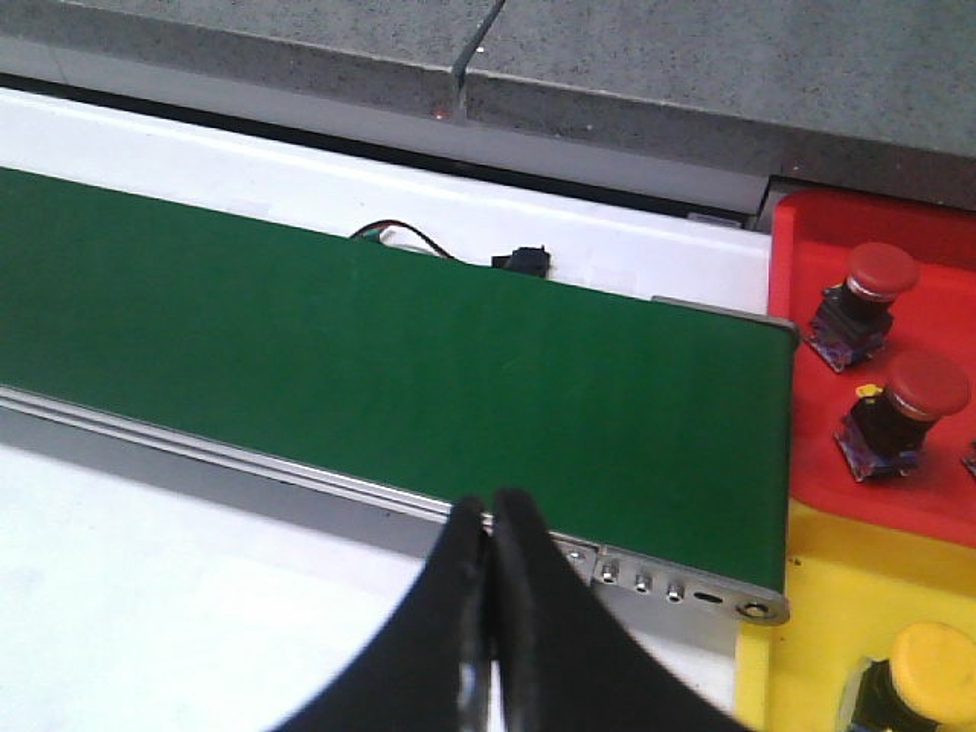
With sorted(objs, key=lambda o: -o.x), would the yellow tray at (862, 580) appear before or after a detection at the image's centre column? before
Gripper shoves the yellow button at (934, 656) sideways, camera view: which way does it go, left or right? right
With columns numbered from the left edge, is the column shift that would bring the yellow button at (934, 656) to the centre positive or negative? negative
